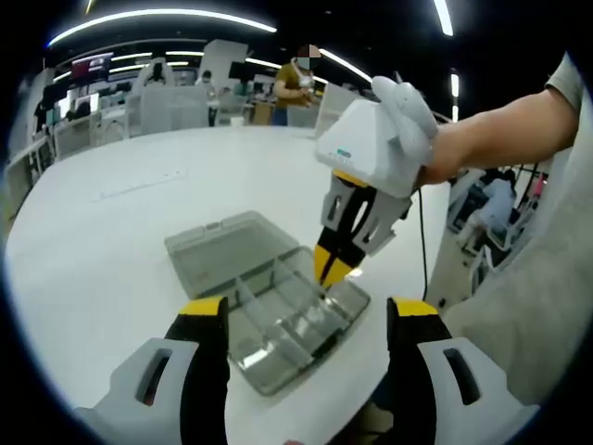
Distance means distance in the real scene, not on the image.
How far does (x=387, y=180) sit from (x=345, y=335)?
19.7 centimetres

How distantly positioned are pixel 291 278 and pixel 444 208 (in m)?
0.822

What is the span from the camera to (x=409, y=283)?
1.002 feet

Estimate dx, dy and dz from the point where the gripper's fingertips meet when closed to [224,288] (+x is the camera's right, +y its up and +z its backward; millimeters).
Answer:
(-83, -27, -62)

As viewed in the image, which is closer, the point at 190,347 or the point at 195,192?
the point at 190,347

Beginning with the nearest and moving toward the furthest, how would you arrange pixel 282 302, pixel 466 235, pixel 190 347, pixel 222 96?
pixel 190 347 → pixel 282 302 → pixel 466 235 → pixel 222 96

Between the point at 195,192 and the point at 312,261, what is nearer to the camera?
the point at 312,261

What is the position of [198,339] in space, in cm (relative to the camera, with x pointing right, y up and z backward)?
(-4.5, -5.2, -6.2)

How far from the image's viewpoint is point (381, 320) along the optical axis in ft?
0.768

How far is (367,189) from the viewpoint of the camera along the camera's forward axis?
0.179 metres

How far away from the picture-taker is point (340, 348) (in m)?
0.192

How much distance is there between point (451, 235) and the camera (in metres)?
2.378

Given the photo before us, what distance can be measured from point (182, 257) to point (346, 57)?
5.222 meters

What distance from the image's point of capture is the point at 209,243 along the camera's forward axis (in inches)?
10.44

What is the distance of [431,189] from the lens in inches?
36.64

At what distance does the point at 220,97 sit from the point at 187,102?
6.070ft

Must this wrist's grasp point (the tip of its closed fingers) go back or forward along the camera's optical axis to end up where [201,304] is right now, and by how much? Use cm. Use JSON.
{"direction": "back", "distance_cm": 3.8}

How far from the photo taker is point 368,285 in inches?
11.32

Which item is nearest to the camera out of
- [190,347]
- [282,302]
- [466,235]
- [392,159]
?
[190,347]

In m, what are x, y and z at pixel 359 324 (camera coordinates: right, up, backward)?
(0.073, -0.143, -0.225)

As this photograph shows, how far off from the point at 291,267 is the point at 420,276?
0.839ft

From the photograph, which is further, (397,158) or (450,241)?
(450,241)

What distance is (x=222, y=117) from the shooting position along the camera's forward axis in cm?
250.9

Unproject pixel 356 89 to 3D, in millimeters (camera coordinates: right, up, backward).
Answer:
(1282, 3151, -4061)

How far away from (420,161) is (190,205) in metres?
0.389

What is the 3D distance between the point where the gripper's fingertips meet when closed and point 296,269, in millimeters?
147

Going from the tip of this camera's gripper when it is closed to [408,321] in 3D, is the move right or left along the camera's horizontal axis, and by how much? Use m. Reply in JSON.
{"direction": "right", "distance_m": 0.055}
